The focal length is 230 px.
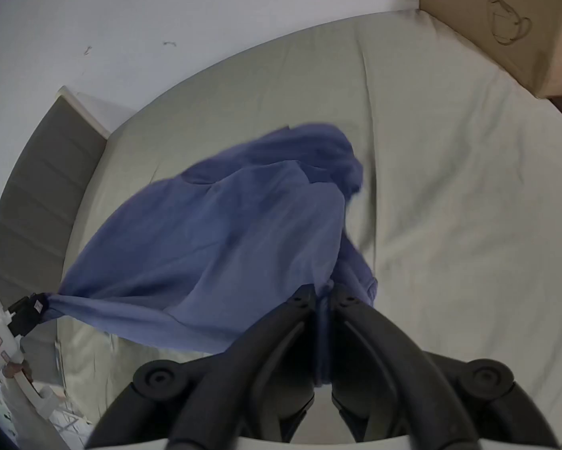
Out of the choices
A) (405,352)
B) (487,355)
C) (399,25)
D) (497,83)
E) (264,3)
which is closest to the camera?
(405,352)

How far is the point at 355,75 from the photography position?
14.57 inches

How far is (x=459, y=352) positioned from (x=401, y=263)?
124 mm

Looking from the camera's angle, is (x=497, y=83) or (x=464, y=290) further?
(x=497, y=83)

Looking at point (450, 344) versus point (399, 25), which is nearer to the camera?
point (450, 344)

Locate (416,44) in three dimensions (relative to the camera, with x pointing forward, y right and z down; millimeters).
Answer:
(352, 311, -431)

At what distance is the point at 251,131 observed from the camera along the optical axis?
1.333ft

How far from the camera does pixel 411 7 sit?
447 millimetres

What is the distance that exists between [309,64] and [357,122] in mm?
260

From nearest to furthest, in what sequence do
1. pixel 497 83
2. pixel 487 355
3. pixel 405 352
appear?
pixel 405 352, pixel 487 355, pixel 497 83

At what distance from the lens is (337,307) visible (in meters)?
0.09

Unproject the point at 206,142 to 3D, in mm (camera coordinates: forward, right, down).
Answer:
(452, -165, -170)

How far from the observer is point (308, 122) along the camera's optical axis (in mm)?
360

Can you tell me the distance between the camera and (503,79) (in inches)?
9.16

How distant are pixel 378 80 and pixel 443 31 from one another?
13.85 inches

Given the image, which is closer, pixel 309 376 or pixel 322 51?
pixel 309 376

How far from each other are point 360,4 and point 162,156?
0.80 metres

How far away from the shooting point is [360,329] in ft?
0.23

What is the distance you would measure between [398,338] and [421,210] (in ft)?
0.73

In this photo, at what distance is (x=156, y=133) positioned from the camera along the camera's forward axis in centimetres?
59.6

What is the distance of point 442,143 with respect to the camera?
25.0 cm

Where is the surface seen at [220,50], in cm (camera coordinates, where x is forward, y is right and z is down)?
(65.1, -25.3, -61.7)

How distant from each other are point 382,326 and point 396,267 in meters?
0.18
